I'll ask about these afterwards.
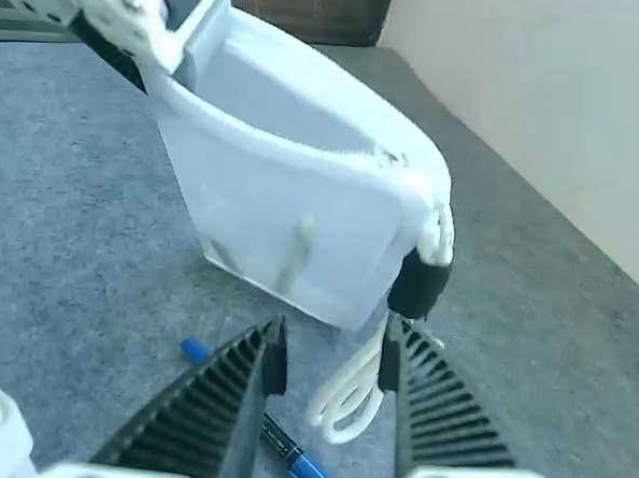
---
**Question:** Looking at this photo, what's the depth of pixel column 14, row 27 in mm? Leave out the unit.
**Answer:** 499

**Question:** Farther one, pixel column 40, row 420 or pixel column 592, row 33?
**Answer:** pixel column 592, row 33

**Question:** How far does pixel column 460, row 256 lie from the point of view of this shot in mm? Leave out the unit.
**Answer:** 422

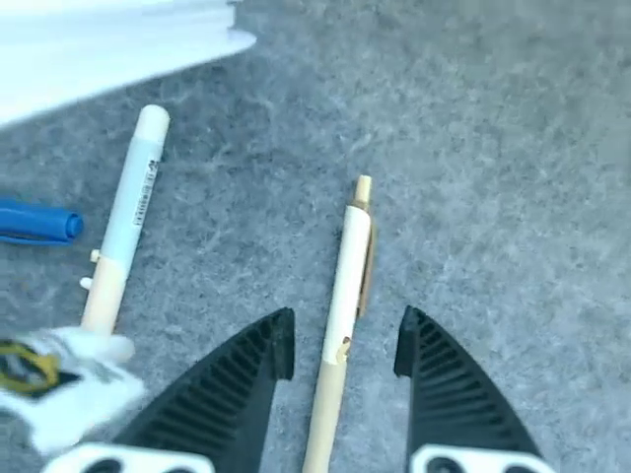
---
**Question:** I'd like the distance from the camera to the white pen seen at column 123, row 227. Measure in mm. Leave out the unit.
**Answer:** 177

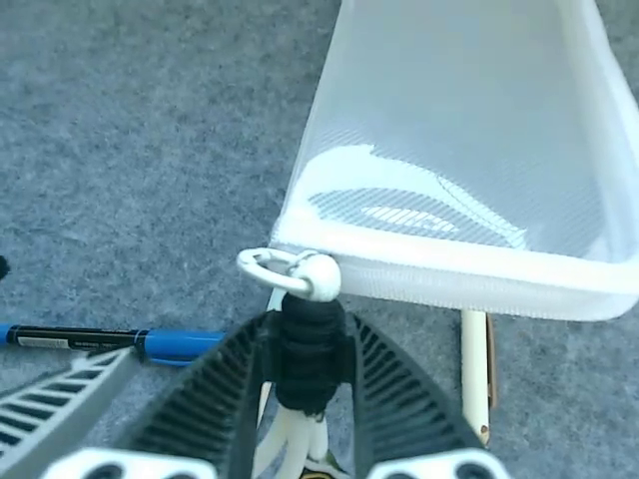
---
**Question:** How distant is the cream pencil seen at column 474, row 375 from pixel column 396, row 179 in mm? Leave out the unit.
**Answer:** 91

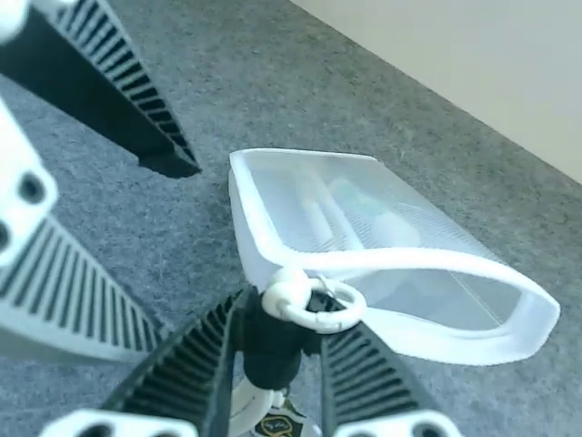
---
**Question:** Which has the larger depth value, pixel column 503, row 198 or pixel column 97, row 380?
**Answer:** pixel column 503, row 198

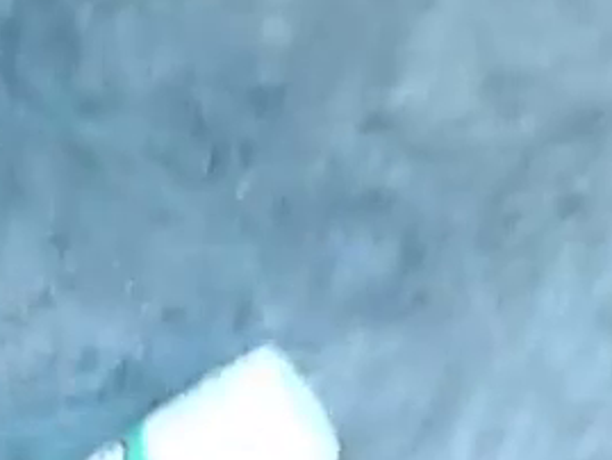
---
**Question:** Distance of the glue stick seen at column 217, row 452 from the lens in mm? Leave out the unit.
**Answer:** 137

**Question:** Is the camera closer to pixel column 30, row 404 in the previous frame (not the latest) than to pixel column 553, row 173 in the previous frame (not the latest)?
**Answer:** Yes.

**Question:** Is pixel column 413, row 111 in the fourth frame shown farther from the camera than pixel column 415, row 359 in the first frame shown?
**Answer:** Yes.

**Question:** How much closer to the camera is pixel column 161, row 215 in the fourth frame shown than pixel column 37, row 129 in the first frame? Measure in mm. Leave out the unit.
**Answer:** 121

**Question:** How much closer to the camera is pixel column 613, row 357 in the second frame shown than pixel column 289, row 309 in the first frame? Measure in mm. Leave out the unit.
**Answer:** 147

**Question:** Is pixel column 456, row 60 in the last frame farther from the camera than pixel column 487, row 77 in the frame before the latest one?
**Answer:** No.

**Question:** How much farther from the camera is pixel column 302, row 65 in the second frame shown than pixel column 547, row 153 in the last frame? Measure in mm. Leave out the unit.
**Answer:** 41

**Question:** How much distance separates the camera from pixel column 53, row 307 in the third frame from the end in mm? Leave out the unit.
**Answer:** 237

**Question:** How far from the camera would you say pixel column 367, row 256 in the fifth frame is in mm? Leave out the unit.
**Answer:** 146

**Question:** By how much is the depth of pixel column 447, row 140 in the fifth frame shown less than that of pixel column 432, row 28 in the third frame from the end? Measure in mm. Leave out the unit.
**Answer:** 77

